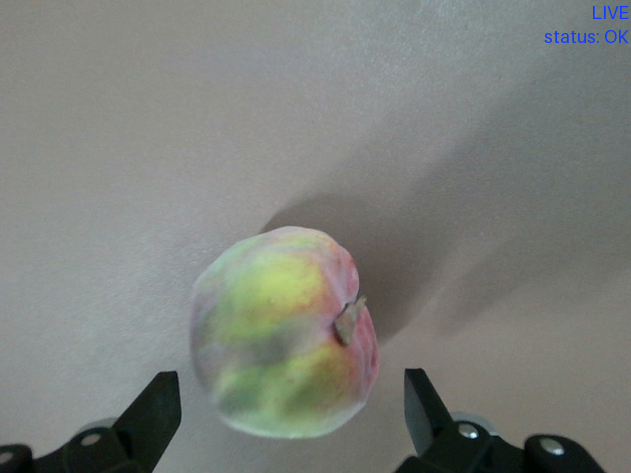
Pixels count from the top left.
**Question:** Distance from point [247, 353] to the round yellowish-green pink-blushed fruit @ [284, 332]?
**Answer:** about 12 mm

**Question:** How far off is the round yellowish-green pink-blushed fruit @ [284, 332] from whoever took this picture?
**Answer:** about 109 mm

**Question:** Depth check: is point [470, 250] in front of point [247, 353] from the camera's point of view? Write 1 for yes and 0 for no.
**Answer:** 0

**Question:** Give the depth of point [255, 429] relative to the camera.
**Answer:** about 114 mm

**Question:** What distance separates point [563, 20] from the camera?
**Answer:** about 149 mm

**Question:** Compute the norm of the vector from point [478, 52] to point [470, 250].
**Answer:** about 82 mm

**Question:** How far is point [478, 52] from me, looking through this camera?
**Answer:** about 154 mm

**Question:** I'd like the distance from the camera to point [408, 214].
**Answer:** about 168 mm

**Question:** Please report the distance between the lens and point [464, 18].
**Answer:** about 152 mm

